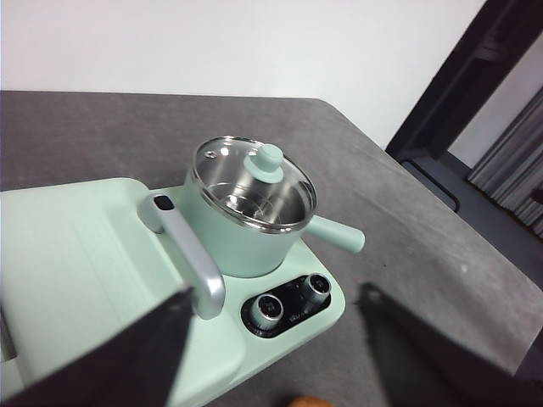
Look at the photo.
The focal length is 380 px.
true width of the knob at (x=266, y=309): 3.4 centimeters.
